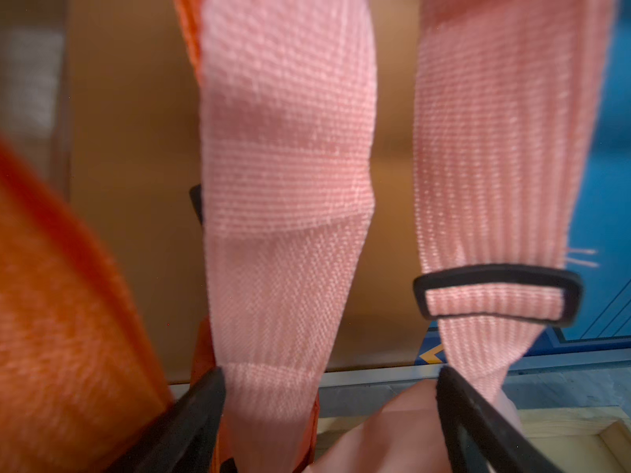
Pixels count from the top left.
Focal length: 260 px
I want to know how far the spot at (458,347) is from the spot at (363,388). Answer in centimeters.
My estimate is 37.2 centimetres.

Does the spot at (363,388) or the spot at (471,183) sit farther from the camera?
the spot at (363,388)

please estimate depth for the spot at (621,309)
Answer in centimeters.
I'd estimate 43.1 centimetres.

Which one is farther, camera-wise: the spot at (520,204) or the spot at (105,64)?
the spot at (105,64)

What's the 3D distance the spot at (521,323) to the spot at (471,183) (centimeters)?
Roughly 5.1 centimetres in a straight line.

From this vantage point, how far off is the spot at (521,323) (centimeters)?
Depth: 8.4 centimetres.

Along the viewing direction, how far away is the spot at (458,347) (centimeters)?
I'd say 9.9 centimetres.

